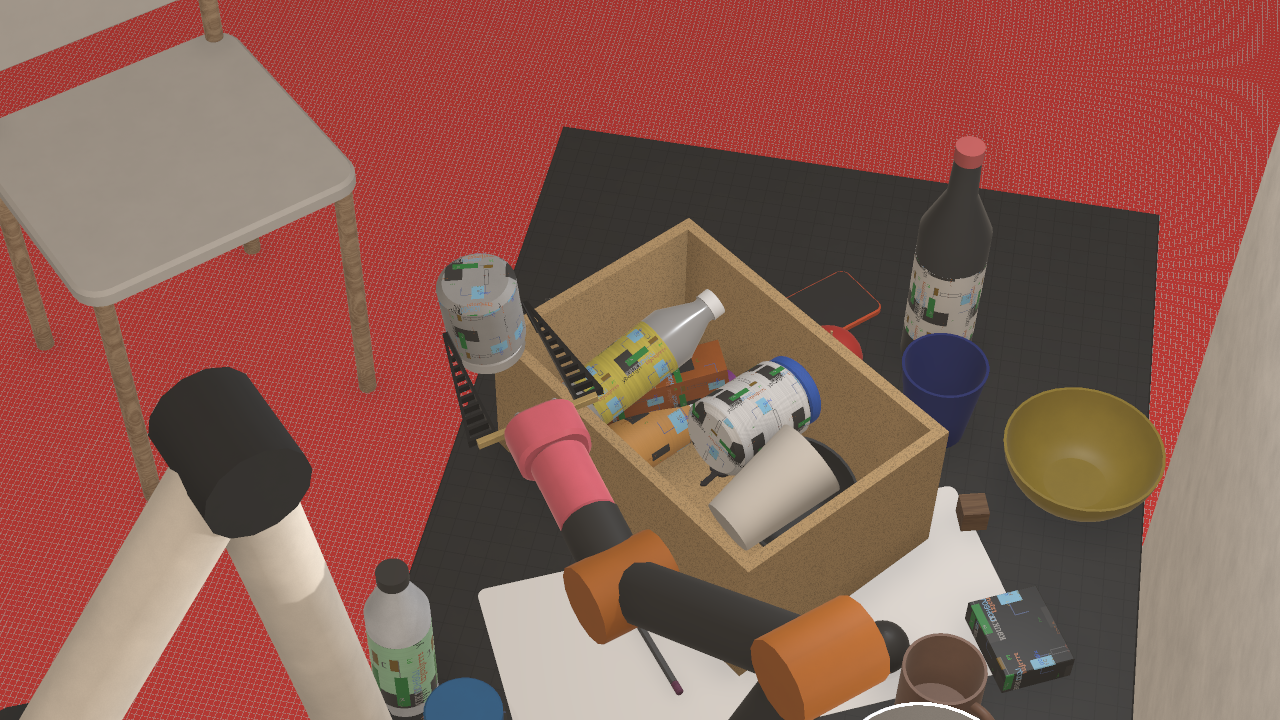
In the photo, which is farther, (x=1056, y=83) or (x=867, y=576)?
(x=1056, y=83)

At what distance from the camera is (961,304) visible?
217.6 centimetres

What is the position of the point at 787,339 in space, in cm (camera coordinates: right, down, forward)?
(15.1, -2.1, 210.8)

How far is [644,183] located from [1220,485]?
2.454 ft

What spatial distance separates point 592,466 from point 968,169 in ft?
1.851

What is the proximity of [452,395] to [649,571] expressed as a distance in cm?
168.9

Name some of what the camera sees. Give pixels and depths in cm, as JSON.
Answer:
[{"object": "jar", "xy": [482, 312], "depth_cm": 181.0}]

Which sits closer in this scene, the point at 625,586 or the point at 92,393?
the point at 625,586

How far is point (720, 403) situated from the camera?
198.1 cm

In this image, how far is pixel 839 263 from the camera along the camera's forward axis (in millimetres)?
2368

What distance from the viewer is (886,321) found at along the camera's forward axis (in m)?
2.308

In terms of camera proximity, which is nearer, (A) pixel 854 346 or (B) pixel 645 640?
(B) pixel 645 640

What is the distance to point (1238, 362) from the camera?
2.329 metres

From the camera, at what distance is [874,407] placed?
6.694 ft

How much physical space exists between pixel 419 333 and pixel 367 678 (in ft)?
6.042

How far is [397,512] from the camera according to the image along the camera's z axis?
123.42 inches

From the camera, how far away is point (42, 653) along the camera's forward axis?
2.957 m

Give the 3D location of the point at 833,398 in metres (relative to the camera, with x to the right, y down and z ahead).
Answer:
(0.196, 0.039, 2.094)
